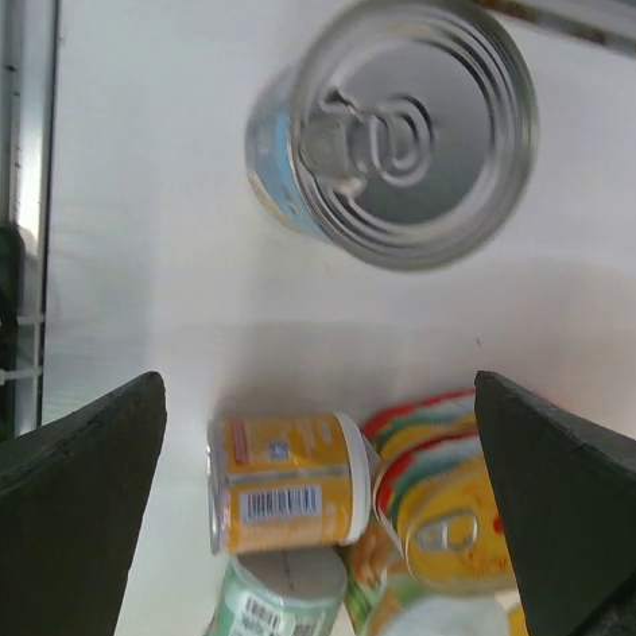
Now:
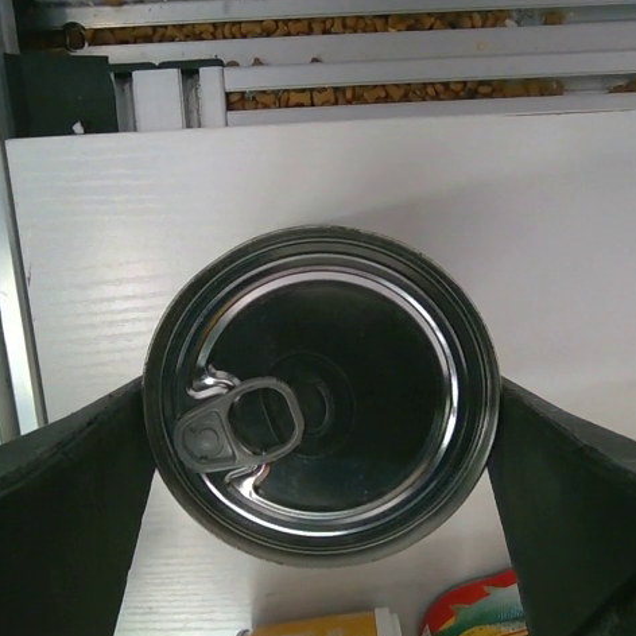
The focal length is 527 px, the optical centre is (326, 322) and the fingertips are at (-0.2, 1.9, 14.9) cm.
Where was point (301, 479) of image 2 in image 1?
[382, 191]
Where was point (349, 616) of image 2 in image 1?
[310, 414]
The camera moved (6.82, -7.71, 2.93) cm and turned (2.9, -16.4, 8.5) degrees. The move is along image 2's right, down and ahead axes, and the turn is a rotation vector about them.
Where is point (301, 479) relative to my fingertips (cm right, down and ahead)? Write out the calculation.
Same point in image 1: (382, 191)
Lens distortion: small
With the camera's turn undone = (382, 191) rotated by (-2.9, 16.4, -8.5) degrees = (522, 192)
Parallax in y = 192 - 479 = -287 px
Pixels from centre = 192 - 322 = -130 px
Depth = (focal length * move down - pixels from centre * move ahead) / parallax = (527 * (-7.71) - (-130) * 2.93) / (-287) = (-4063.17 - (-380.9)) / (-287) = -3682.27 / (-287) = 12.8 cm
Right of the camera = (x - centre x) * depth / focal length = (301 - 326) * 12.8 / 527 = -0.6 cm
Down from the camera = (y - centre y) * depth / focal length = (479 - 322) * 12.8 / 527 = 3.8 cm
Offset = (right, down, depth) - fingertips = (-0.6, 3.8, 12.8) - (-0.2, 1.9, 14.9) = (-0.4, 1.9, -2.1) cm
Between the fingers? maybe
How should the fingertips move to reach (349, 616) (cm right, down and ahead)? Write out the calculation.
Same point in image 1: (310, 414)
Lens distortion: small
With the camera's turn undone = (310, 414) rotated by (-2.9, 16.4, -8.5) degrees = (481, 436)
Parallax in y = 436 - 616 = -180 px
Pixels from centre = 436 - 322 = 114 px
Depth = (focal length * move down - pixels from centre * move ahead) / parallax = (527 * (-7.71) - 114 * 2.93) / (-180) = (-4063.17 - 334.02) / (-180) = -4397.19 / (-180) = 24.4 cm
Right of the camera: about 1.1 cm
Down from the camera: about 13.8 cm
Offset = (right, down, depth) - fingertips = (1.1, 13.8, 24.4) - (-0.2, 1.9, 14.9) = (1.3, 11.9, 9.5) cm
Between the fingers? no
